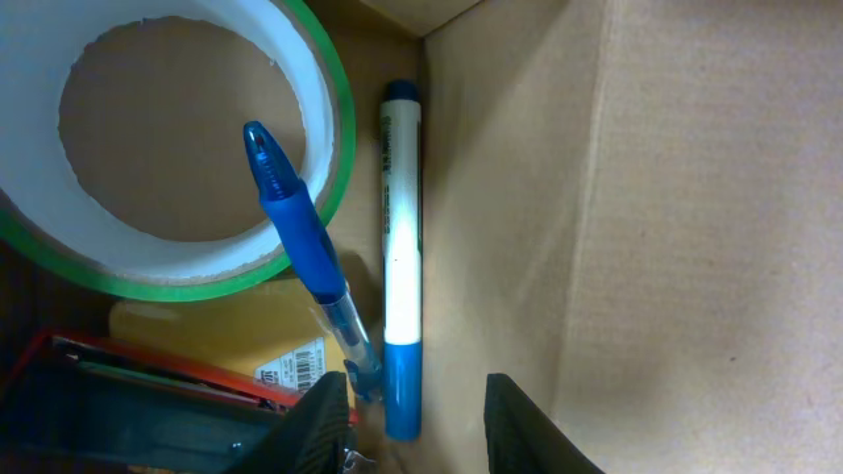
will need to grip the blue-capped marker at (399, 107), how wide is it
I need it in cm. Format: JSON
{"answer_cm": 1.4}
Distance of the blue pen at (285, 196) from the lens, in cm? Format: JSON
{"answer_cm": 8.8}
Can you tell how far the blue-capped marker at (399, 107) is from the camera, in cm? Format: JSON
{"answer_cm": 16.2}
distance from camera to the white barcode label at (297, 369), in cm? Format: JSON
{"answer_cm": 15.8}
